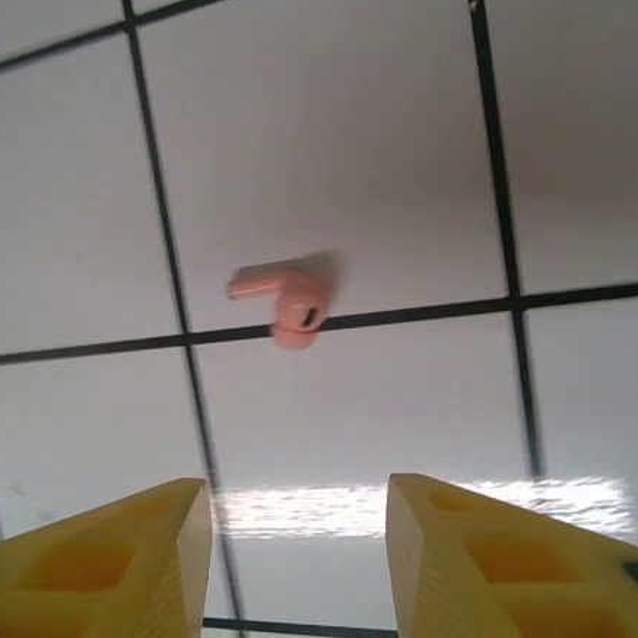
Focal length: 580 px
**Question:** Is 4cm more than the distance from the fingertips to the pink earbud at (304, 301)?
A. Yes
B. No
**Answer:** B

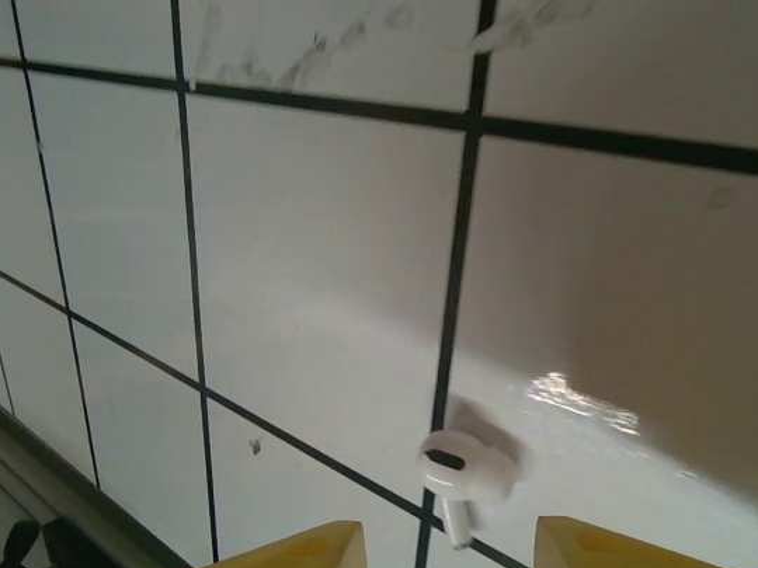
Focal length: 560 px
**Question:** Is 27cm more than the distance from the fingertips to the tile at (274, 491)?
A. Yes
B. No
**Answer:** A

